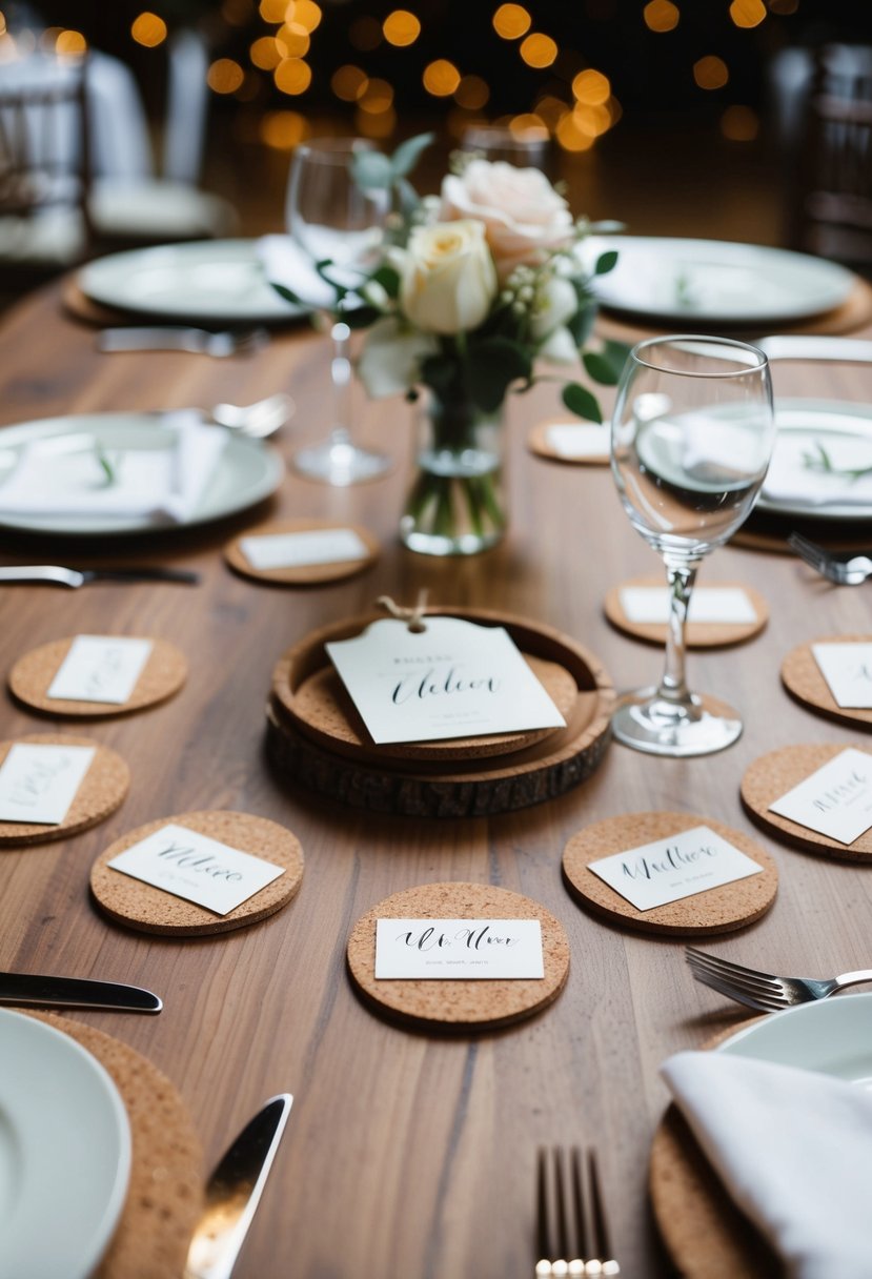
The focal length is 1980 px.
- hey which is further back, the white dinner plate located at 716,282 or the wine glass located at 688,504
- the white dinner plate
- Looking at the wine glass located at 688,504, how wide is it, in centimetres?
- ~7.0 cm
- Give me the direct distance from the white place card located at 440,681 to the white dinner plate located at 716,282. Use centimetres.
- ~95.8 cm
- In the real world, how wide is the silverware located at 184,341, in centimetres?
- ~2.1 cm
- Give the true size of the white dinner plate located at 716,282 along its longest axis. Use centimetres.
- ~26.1 cm
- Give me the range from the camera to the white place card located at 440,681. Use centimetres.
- ~110.4 cm
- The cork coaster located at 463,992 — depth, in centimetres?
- ~91.7 cm
